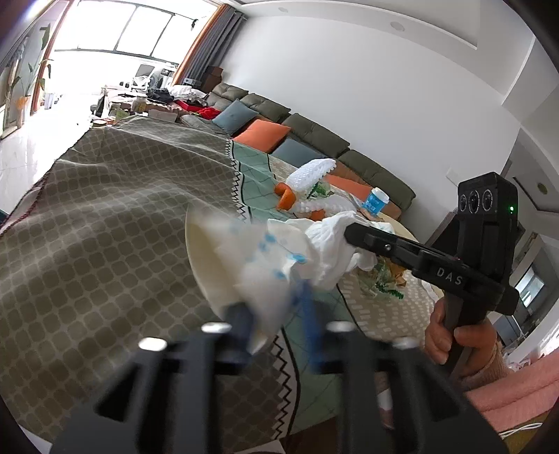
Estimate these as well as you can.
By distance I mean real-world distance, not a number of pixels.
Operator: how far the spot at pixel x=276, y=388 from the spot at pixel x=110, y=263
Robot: 12.1 cm
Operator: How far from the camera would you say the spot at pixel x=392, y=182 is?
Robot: 150.8 cm
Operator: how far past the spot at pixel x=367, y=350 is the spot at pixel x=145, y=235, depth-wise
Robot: 6.7 cm
